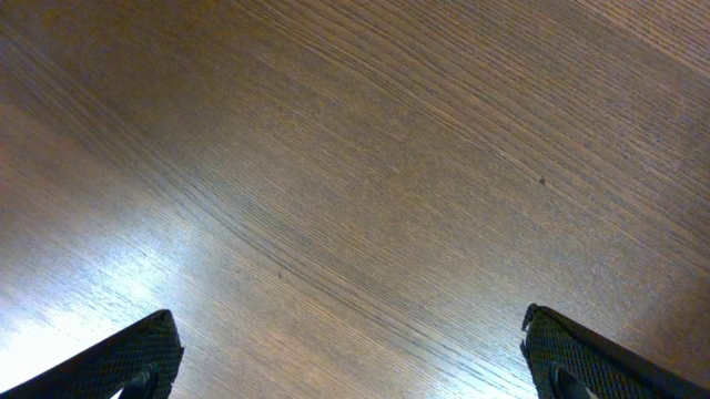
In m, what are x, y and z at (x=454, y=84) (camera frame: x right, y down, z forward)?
(0.067, -0.080, 0.248)

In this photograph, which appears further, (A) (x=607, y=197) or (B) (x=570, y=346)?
(A) (x=607, y=197)

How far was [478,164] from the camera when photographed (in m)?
0.256

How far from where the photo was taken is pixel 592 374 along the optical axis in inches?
2.75

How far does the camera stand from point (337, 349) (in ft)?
1.018

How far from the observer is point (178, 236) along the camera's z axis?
12.50 inches

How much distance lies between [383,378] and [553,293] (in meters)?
0.155

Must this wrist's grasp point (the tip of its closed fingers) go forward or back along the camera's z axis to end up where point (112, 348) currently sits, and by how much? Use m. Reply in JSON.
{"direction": "back", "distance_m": 0.024}

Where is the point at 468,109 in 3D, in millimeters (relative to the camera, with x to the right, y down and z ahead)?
(78, -63, 249)

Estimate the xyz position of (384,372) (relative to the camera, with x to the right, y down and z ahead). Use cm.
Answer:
(2.4, 14.7, 30.6)

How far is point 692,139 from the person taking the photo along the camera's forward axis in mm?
227

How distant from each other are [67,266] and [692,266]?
52.5 cm

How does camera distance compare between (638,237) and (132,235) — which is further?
(132,235)

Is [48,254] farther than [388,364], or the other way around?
[48,254]

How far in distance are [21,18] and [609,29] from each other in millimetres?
451

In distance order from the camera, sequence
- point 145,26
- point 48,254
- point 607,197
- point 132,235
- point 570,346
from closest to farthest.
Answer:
point 570,346 < point 607,197 < point 145,26 < point 132,235 < point 48,254

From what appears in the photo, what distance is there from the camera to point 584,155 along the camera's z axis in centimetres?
24.1

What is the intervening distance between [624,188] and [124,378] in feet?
0.941

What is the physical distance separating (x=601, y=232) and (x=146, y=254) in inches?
14.68

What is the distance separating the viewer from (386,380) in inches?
12.12

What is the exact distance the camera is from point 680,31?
217mm

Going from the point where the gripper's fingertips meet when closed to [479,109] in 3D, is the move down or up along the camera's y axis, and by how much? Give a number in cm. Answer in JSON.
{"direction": "up", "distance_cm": 9.7}

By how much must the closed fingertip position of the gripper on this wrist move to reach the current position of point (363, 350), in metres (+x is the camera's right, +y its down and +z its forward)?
(0.007, 0.094, 0.211)

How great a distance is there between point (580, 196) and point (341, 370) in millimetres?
237

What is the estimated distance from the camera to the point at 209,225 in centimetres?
30.9

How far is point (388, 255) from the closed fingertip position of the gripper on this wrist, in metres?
0.190

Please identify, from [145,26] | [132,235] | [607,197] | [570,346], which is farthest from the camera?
[132,235]
